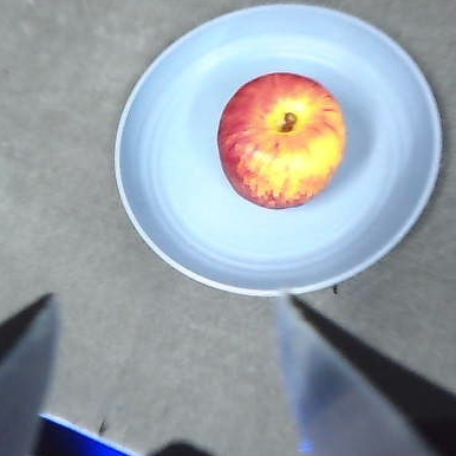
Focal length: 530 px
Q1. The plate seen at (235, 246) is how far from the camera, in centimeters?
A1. Close to 34.0 centimeters.

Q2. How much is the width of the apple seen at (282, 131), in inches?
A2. Somewhere near 2.7 inches.

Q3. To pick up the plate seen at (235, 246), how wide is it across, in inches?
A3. Probably around 7.7 inches.

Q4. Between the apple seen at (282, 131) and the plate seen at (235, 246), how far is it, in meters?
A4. Roughly 0.086 meters.

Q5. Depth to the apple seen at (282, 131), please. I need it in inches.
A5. Depth: 11.4 inches.

